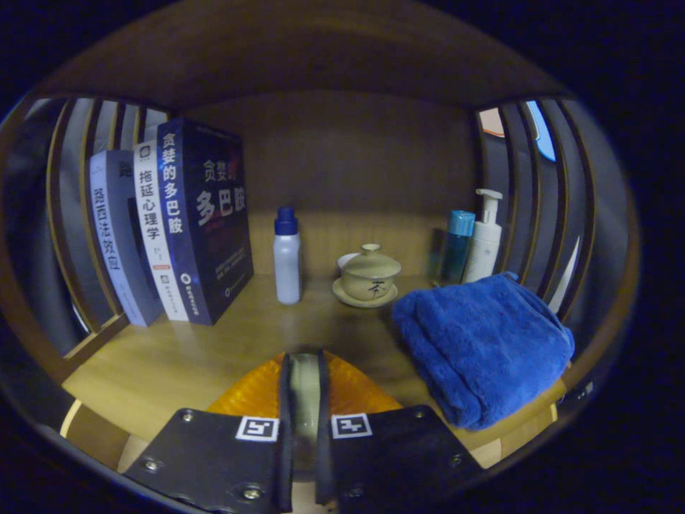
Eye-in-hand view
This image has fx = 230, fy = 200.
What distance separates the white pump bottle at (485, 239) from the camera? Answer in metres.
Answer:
0.290m.
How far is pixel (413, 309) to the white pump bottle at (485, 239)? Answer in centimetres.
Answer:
18.3cm.
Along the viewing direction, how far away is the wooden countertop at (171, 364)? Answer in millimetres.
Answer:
159mm.
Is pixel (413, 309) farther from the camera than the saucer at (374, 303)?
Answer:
No.
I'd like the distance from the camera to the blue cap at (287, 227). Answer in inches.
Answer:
10.5in.
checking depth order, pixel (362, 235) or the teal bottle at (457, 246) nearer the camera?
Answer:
The teal bottle at (457, 246).
